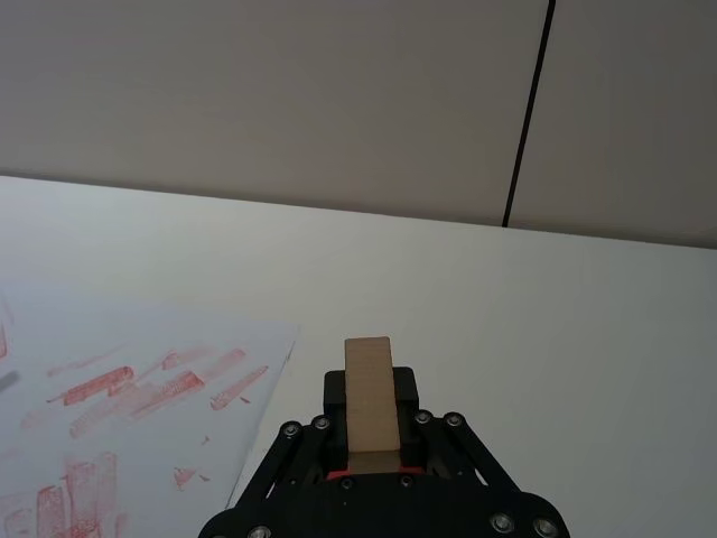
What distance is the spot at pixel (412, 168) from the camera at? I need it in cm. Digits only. 37.0
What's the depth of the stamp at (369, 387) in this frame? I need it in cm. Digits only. 15.5
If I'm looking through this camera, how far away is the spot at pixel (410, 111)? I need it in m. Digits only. 0.336
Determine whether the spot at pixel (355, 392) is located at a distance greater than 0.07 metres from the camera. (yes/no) yes
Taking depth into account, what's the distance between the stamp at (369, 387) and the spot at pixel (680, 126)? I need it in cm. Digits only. 29.1
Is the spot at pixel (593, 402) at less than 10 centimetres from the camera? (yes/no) no
